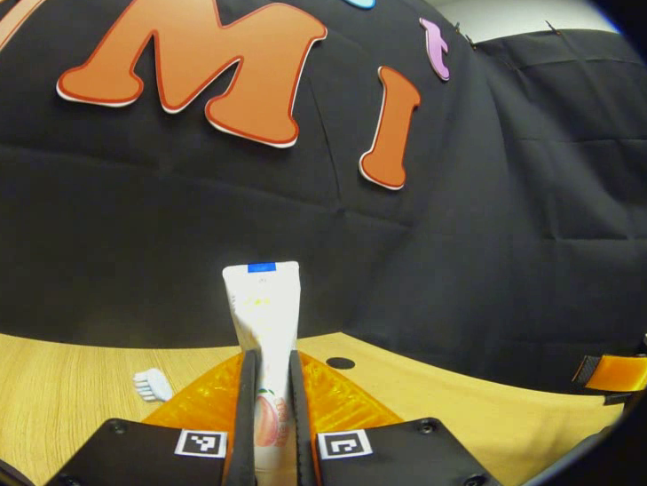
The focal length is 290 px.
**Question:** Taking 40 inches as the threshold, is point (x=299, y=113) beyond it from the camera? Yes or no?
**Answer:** no

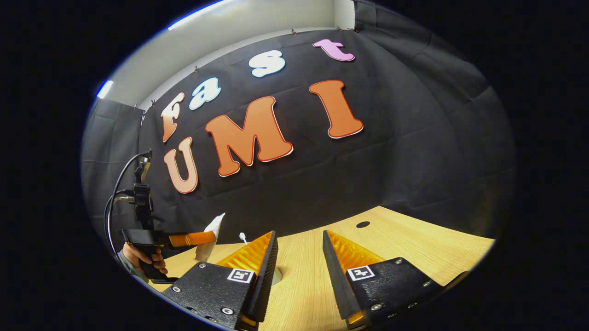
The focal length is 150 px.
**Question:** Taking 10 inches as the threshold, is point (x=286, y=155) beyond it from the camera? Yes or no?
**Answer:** yes

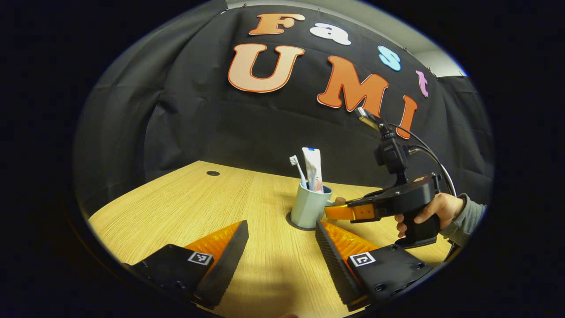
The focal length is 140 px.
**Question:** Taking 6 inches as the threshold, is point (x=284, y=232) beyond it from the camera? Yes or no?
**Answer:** yes

